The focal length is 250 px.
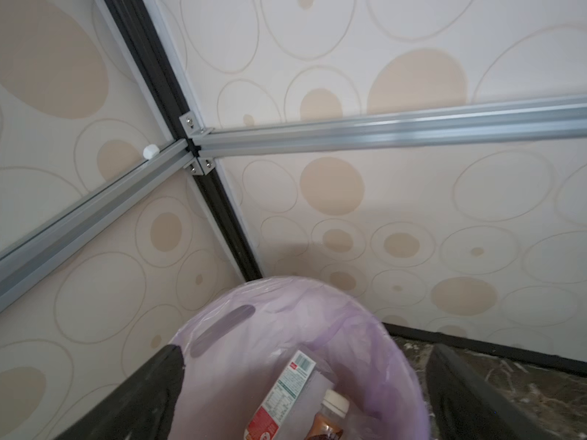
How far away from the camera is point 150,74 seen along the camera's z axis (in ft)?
1.115

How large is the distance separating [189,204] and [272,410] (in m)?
0.320

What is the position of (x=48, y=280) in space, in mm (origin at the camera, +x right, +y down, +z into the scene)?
(-258, 60, 271)

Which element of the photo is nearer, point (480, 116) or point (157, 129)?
point (480, 116)

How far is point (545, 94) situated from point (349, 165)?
0.214m

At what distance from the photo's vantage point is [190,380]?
0.303 m

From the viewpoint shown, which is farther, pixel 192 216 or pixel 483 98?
pixel 192 216

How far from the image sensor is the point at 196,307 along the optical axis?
18.41 inches

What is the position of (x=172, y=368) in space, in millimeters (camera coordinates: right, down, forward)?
(-43, 50, 90)

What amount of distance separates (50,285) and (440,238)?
507mm

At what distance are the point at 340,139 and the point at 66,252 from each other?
1.041ft

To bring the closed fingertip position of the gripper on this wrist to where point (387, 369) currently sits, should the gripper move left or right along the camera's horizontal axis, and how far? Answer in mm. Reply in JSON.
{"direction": "right", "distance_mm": 80}

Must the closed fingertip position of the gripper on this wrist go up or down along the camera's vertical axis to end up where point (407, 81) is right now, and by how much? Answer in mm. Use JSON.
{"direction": "up", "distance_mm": 195}

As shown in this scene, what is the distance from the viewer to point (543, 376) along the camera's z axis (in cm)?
40.4

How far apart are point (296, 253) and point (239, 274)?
0.154m

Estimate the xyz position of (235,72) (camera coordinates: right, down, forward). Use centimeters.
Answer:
(-7.6, -18.3, 33.0)

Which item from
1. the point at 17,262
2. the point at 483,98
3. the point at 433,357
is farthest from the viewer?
the point at 483,98

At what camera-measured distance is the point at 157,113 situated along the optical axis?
0.369 m

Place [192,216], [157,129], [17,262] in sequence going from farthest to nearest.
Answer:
[192,216], [157,129], [17,262]

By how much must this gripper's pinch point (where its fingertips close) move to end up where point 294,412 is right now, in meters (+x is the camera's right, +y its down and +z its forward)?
(-0.002, 0.170, 0.208)

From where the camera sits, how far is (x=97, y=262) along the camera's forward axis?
313 mm

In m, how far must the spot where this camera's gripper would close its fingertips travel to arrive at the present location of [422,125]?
0.267

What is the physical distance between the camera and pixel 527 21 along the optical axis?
0.208m

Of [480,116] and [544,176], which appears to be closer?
[480,116]

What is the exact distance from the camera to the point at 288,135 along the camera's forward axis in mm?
323

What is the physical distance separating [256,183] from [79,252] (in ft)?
0.825

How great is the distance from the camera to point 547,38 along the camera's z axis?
0.210 metres
